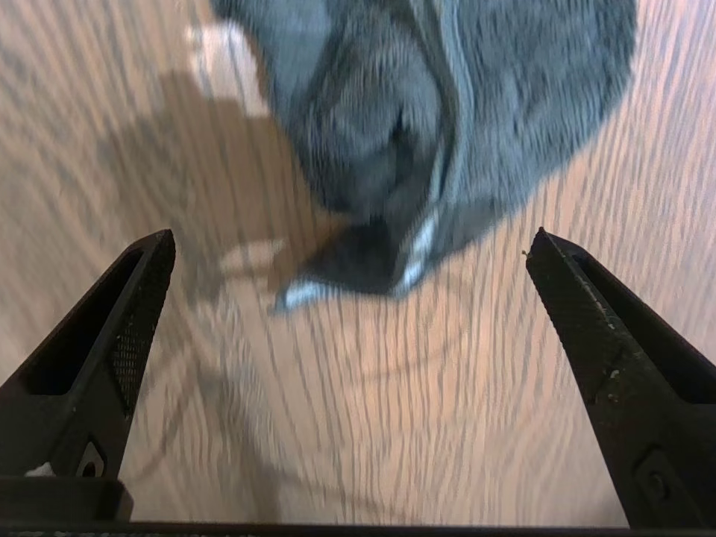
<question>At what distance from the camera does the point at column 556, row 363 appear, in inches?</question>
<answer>The depth is 11.7 in.</answer>
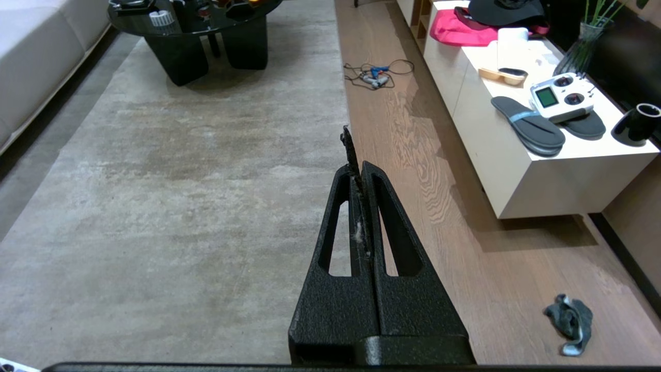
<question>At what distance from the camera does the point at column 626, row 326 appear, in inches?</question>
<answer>The depth is 39.9 in.</answer>
